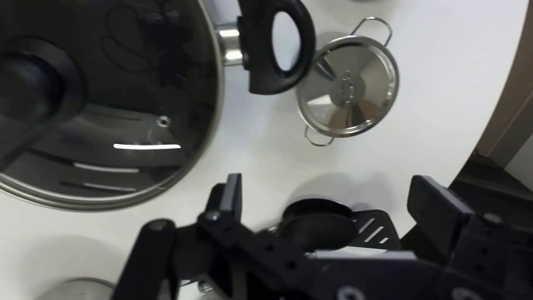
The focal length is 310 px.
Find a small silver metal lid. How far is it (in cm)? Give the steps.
Location: (347, 91)
Edges: (302, 117), (392, 56)
Apparent size = sqrt((392 - 302)^2 + (117 - 56)^2) = 109 px
Real size: about 10.6 cm
Depth = focal length * real size / apparent size = 310 * 10.6 / 109 = 30.1 cm
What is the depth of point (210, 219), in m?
0.111
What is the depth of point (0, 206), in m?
0.421
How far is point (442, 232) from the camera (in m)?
0.132
